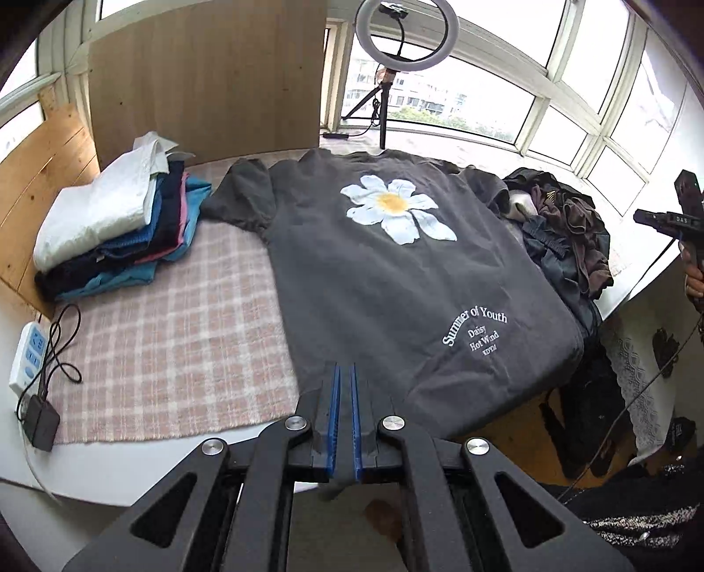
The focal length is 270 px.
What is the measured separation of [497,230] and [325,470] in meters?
0.555

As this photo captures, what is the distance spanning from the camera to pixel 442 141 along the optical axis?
77.8 cm

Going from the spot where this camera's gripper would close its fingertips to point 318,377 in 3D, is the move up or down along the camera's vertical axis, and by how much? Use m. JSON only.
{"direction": "down", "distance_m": 0.057}

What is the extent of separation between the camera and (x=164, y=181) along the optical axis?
0.371 metres

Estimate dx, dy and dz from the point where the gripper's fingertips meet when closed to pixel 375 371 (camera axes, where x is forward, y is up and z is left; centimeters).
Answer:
(17.0, -5.3, -3.2)

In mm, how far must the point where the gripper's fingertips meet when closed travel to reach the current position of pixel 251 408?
194

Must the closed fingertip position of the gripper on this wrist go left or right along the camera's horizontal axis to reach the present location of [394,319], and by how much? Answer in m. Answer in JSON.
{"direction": "right", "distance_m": 0.060}

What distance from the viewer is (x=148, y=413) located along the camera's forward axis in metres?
0.235

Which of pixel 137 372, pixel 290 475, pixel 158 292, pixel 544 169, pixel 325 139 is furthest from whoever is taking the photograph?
pixel 544 169

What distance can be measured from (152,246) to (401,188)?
1.571 ft

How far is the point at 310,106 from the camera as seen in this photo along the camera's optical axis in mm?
532

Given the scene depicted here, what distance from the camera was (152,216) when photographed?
0.317 metres

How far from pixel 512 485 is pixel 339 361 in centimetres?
26.4

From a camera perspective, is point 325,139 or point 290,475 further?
point 325,139

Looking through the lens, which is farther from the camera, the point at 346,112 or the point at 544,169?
the point at 544,169

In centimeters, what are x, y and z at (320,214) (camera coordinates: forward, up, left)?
(44.4, 13.7, 4.6)

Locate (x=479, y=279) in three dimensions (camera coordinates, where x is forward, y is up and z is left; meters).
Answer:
(0.410, 0.026, -0.219)

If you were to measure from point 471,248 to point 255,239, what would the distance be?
1.224ft

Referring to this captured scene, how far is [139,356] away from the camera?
0.887ft

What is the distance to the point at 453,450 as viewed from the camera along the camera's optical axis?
0.216 feet

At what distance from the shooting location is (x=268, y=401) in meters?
0.273

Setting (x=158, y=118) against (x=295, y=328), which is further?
(x=158, y=118)

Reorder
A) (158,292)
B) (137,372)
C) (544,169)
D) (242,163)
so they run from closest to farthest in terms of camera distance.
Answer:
1. (137,372)
2. (158,292)
3. (242,163)
4. (544,169)

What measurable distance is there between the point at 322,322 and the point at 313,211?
0.693 feet

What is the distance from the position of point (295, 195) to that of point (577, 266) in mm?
595

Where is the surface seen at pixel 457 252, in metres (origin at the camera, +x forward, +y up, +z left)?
(0.439, 0.073, -0.191)

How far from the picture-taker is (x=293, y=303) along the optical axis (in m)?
0.342
